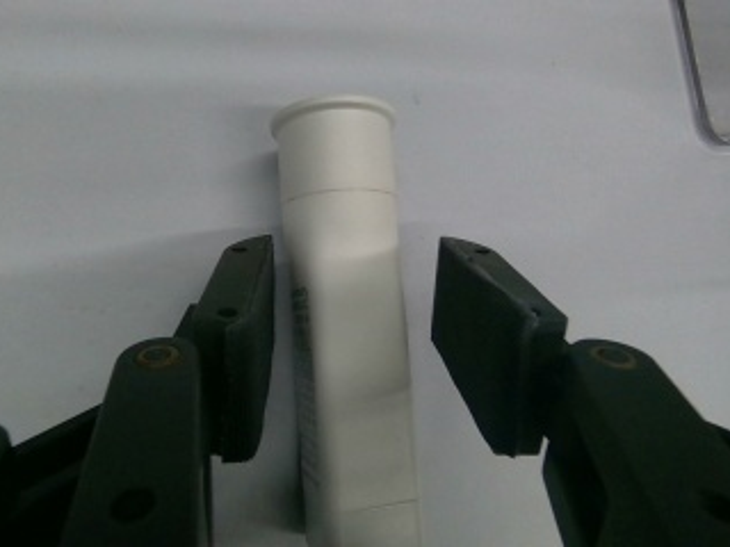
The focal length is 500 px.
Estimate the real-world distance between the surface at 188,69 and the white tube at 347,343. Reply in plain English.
The surface at 188,69 and the white tube at 347,343 are 7.2 cm apart.
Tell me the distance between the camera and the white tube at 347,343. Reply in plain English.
The white tube at 347,343 is at a depth of 9.8 cm.
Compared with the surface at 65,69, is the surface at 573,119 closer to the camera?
Nope.
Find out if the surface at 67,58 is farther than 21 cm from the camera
Nope.
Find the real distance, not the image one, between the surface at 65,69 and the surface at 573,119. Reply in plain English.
A straight line from the surface at 65,69 to the surface at 573,119 would be 13.3 cm long.
